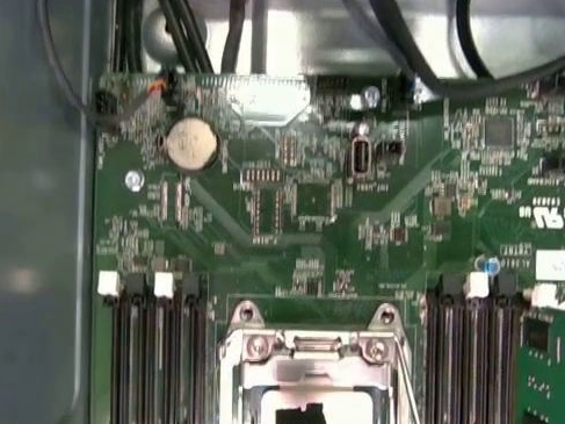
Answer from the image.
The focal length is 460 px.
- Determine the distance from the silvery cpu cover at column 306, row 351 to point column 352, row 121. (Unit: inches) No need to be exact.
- About 4 inches
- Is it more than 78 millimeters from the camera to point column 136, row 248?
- Yes
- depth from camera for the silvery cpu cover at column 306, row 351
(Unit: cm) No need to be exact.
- About 17 centimeters
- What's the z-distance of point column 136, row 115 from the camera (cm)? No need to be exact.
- About 19 centimeters
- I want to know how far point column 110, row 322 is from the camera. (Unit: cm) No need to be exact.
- About 18 centimeters
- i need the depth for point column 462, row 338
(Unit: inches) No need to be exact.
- About 7 inches
